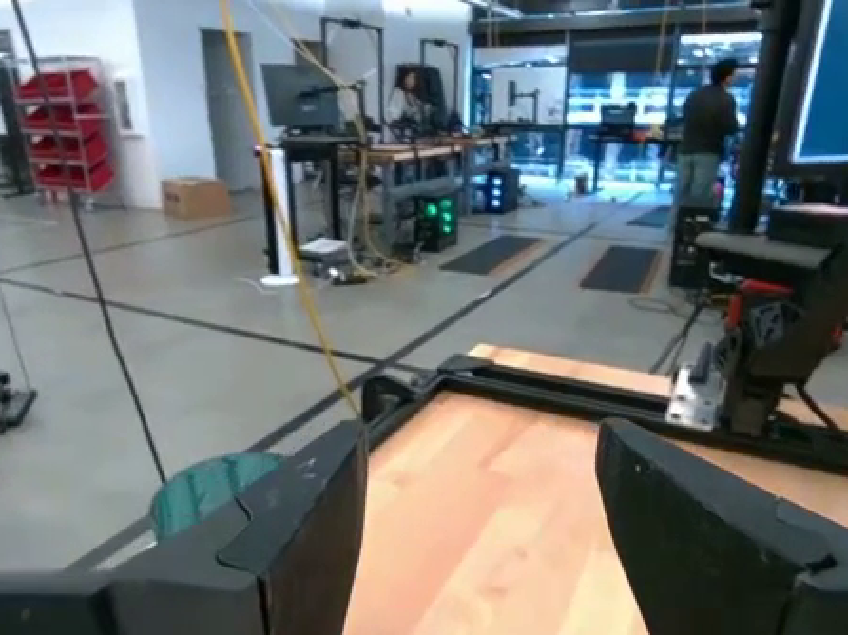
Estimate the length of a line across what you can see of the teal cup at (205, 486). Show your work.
Actual size ≈ 7.0 cm
Edges: (153, 520), (257, 453)
Size in the image = sqrt((257 - 153)^2 + (520 - 453)^2) = 124 px
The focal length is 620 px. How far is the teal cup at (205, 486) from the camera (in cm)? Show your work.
Depth = focal length * actual size / size in the image = 620 * 7.0 / 124 = 35.0 cm
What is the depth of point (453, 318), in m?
3.84
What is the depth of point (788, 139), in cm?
89.7
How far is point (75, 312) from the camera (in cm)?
388.1
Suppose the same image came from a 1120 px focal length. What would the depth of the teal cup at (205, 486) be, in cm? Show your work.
Depth = focal length * actual size / size in the image = 1120 * 7.0 / 124 = 63.2 cm
